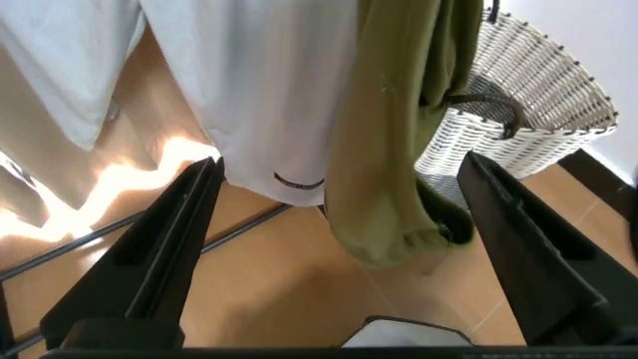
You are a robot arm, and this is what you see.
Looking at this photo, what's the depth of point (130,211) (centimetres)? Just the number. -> 79
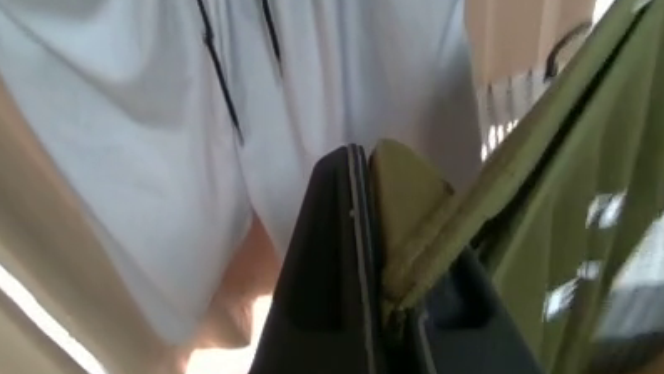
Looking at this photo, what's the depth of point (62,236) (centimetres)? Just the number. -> 67
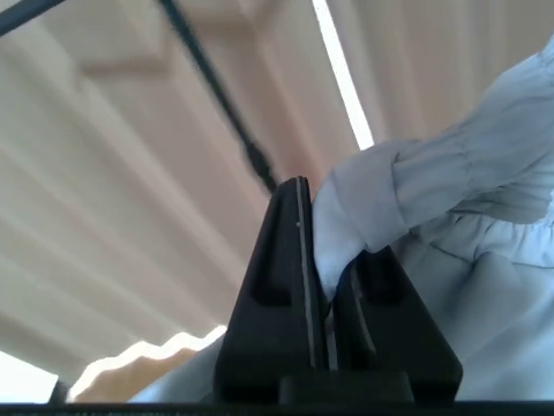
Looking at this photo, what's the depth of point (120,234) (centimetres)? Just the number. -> 87
